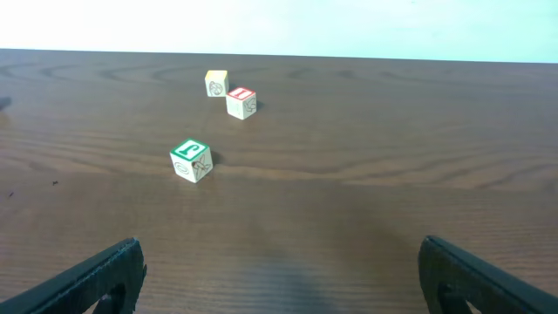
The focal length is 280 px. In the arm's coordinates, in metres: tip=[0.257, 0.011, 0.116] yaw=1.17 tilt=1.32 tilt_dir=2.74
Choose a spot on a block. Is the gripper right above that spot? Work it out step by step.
Block: at (190, 153)
Where the gripper would land: below the image
Error right in the image: about -0.089 m
Error up in the image: about 0.171 m
Image right, in the arm's axes = (cos(yaw), sin(yaw)) = (cos(1.17), sin(1.17)) = (0.390, 0.921)
Image up, in the arm's axes = (-sin(yaw), cos(yaw)) = (-0.921, 0.390)
Move = error right * image right + error up * image up = -0.089 * (0.390, 0.921) + 0.171 * (-0.921, 0.390) = (-0.192, -0.015) m
New position = tip + move = (0.257, 0.011) + (-0.192, -0.015) = (0.065, -0.004) m
Length of the move = sqrt((-0.192)^2 + (-0.015)^2) = 0.193 m
Lined up (within 0.02 m)? 0.193 >= 0.02, so no
